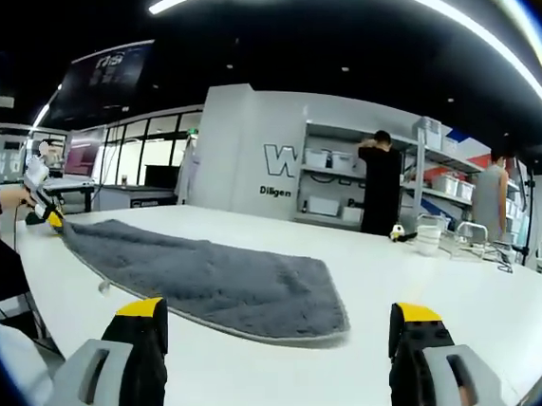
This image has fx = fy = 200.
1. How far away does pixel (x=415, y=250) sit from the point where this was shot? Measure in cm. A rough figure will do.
roughly 75 centimetres
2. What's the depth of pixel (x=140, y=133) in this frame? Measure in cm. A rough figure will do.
roughly 387 centimetres
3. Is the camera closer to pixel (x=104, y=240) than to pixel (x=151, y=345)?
no
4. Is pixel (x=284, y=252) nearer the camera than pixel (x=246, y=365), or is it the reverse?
pixel (x=246, y=365)
